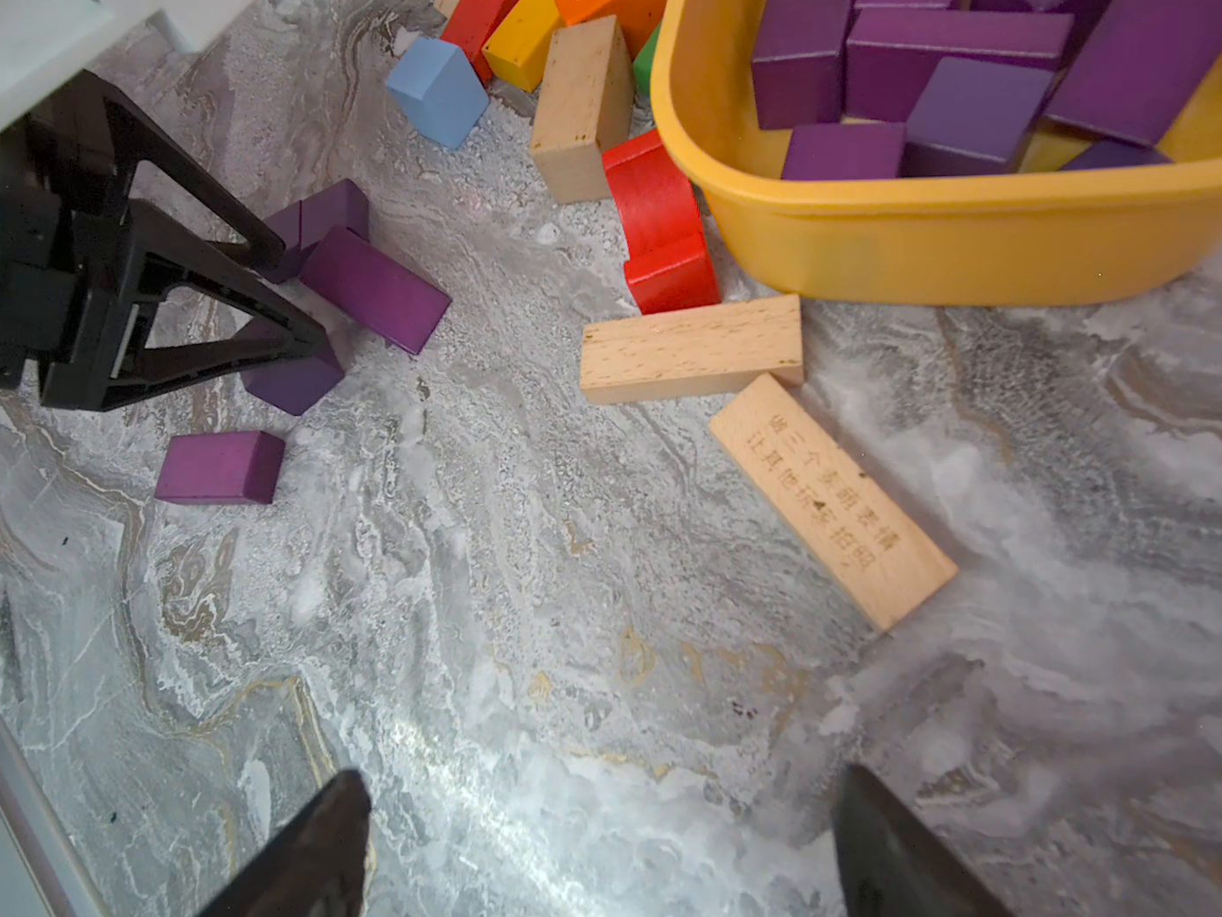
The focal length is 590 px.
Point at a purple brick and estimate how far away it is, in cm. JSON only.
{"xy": [1182, 4], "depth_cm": 15.5}
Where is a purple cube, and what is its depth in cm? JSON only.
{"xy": [219, 467], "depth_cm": 26.2}
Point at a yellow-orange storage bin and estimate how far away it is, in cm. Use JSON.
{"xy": [809, 234], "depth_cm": 15.6}
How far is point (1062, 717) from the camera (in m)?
0.15
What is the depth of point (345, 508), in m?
0.25
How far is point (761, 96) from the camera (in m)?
0.21
